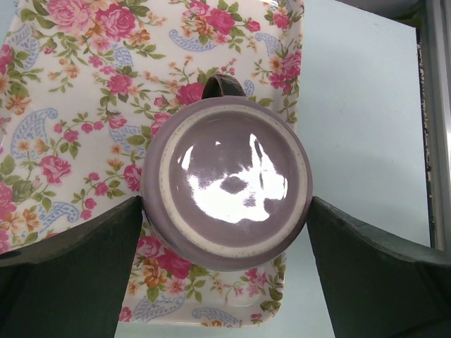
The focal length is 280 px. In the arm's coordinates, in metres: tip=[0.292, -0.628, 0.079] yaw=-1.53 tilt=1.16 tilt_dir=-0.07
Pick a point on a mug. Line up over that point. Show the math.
Mug: pixel (226, 176)
Where the gripper would land: (224, 203)
Error right in the picture ≈ -0.006 m
Error up in the picture ≈ 0.008 m
Picture right, in the arm's axes = (cos(yaw), sin(yaw)) = (cos(-1.53), sin(-1.53)) = (0.041, -0.999)
Picture up, in the arm's axes = (-sin(yaw), cos(yaw)) = (0.999, 0.041)
Move = error right × picture right + error up × picture up = -0.006 × (0.041, -0.999) + 0.008 × (0.999, 0.041) = (0.008, 0.006) m
New position = tip + move = (0.292, -0.628) + (0.008, 0.006) = (0.300, -0.622) m
Distance to move = √(0.008² + 0.006²) = 0.010 m
Lined up to begin with (within 0.02 m)? 0.010 < 0.02, so yes
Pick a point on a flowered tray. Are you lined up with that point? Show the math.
Flowered tray: pixel (96, 72)
Where the gripper would land: (224, 203)
Error right in the picture ≈ -0.086 m
Error up in the picture ≈ 0.103 m
Picture right, in the arm's axes = (cos(yaw), sin(yaw)) = (cos(-1.53), sin(-1.53)) = (0.041, -0.999)
Picture up, in the arm's axes = (-sin(yaw), cos(yaw)) = (0.999, 0.041)
Move = error right × picture right + error up × picture up = -0.086 × (0.041, -0.999) + 0.103 × (0.999, 0.041) = (0.099, 0.090) m
New position = tip + move = (0.292, -0.628) + (0.099, 0.090) = (0.391, -0.538) m
Distance to move = √(0.099² + 0.090²) = 0.134 m
Lined up (within 0.02 m)? 0.134 ≥ 0.02, so no
